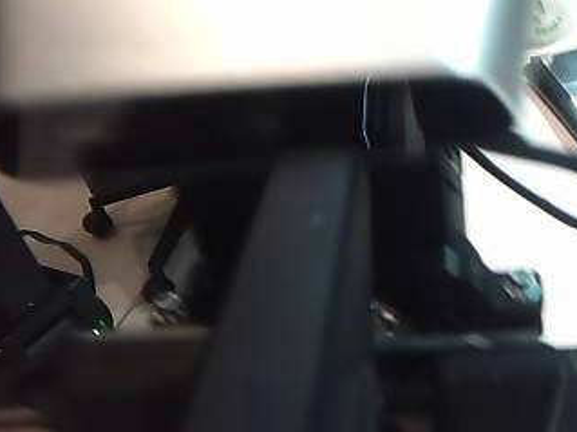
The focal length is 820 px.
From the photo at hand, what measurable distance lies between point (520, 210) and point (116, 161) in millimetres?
600

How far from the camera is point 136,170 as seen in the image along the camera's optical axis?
0.446ft

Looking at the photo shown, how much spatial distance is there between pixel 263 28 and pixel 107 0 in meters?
0.02

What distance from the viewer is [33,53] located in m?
0.11

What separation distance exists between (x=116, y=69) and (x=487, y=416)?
7.9 cm

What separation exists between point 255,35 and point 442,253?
0.254 ft

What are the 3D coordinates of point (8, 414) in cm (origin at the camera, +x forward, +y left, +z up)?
(18.5, 5.8, -4.2)

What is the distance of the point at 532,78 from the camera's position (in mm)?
835

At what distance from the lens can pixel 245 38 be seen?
107mm

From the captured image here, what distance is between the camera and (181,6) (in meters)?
0.11

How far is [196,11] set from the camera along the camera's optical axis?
108 millimetres

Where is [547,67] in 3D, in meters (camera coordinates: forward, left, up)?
(0.824, -0.267, 0.154)

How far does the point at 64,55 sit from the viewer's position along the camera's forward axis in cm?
11.1

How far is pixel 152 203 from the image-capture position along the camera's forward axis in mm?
2317

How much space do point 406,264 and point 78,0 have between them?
3.44 inches

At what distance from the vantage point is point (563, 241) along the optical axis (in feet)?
2.12

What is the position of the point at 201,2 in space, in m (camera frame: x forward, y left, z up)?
(0.108, 0.011, 0.028)
